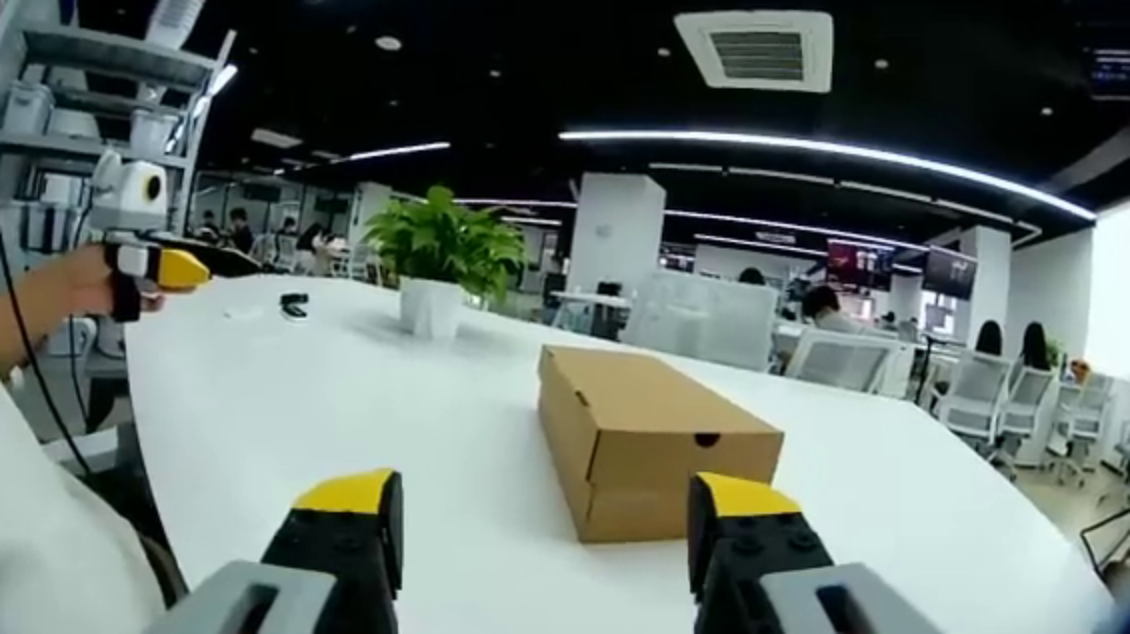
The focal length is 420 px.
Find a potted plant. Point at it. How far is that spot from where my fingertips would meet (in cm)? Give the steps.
Where the fingertips would meet: pixel (564, 459), depth: about 12.8 cm
Potted plant: pixel (447, 249), depth: about 86.0 cm
Ahead = object depth - fingertip depth = 86.0 - 12.8 = 73.2 cm
Right of the fingertips: about -18.3 cm
Down from the fingertips: about -13.6 cm
Total distance = sqrt(ahead^2 + right^2 + down^2) = sqrt(73.2^2 + (-18.3)^2 + (-13.6)^2) = 76.7 cm
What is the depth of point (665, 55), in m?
2.61
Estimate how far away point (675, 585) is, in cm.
21.4
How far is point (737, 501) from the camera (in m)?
0.09
